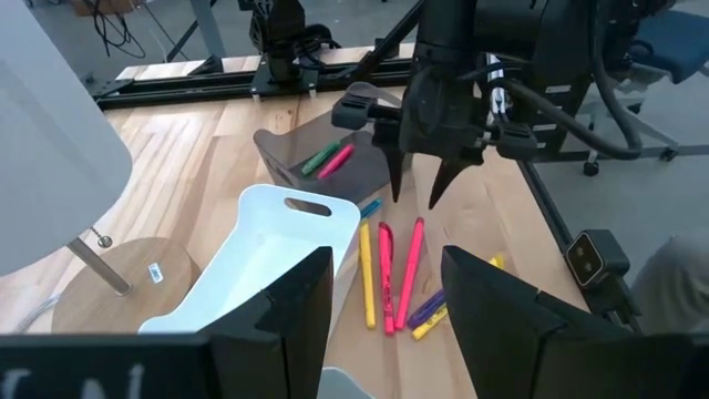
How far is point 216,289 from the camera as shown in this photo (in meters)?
0.392

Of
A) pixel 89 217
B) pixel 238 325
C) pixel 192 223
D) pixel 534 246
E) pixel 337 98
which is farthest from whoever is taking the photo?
pixel 337 98

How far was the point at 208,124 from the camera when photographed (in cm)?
64.0

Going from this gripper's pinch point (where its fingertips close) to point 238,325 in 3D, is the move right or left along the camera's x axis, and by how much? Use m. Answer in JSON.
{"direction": "left", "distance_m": 0.030}

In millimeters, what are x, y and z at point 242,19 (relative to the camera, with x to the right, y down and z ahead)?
(-930, -1475, 2868)

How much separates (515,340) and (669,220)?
1.840 meters

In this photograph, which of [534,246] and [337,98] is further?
[337,98]

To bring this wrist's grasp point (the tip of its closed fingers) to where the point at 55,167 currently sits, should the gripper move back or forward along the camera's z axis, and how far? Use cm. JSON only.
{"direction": "forward", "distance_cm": 11.0}

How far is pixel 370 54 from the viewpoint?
65.8 cm

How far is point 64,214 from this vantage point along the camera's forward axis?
0.754 ft

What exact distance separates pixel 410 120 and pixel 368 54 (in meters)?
0.431

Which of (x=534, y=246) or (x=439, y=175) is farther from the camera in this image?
(x=534, y=246)

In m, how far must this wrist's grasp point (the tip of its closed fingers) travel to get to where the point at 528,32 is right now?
0.201

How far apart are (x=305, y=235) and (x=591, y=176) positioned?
1.647m

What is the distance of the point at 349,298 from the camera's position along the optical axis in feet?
1.269

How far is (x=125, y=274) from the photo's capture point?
0.388 metres

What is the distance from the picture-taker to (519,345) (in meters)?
0.066

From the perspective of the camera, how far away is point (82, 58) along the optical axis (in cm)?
288.5

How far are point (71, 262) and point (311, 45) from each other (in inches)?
23.04

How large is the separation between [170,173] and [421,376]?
463 millimetres

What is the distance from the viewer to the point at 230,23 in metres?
2.796

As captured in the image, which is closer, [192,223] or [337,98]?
[192,223]

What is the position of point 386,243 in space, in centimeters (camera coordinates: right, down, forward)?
(3.4, 4.8, 42.5)

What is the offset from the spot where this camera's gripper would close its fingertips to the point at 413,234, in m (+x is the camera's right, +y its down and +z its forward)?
(0.057, 0.019, 0.319)

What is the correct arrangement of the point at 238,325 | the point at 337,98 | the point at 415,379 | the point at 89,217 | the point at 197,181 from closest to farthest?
1. the point at 238,325
2. the point at 89,217
3. the point at 415,379
4. the point at 197,181
5. the point at 337,98

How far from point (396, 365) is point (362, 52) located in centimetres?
66.7

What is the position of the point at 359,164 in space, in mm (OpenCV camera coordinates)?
(3, -56, 533)
